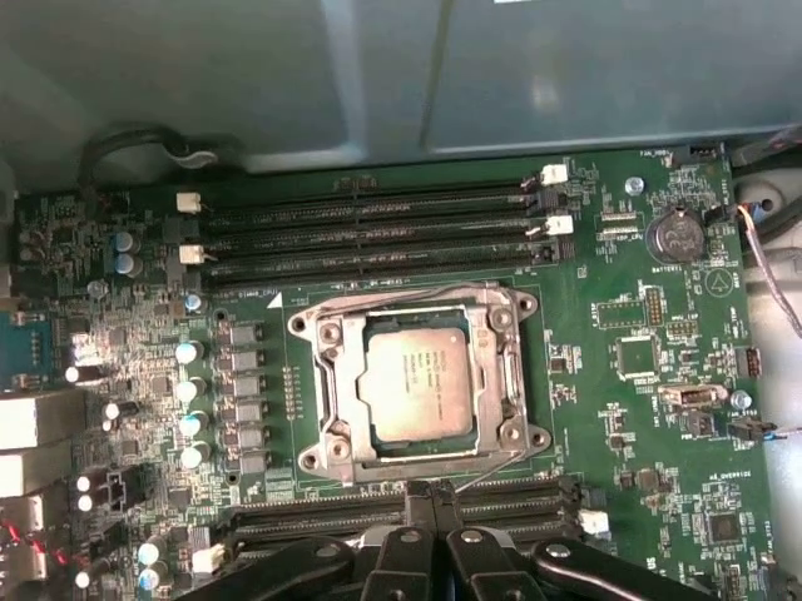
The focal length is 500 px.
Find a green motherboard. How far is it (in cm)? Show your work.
Position in the image: (630, 338)
Endpoints: (89, 415), (759, 369)
Apparent size = √((759 - 89)² + (415 - 369)²) = 672 px
True size ≈ 27.6 cm
Distance = focal length · true size / apparent size = 500 · 27.6 / 672 = 20.5 cm
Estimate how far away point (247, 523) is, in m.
0.20
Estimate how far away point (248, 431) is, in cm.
19.4
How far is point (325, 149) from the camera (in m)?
0.20
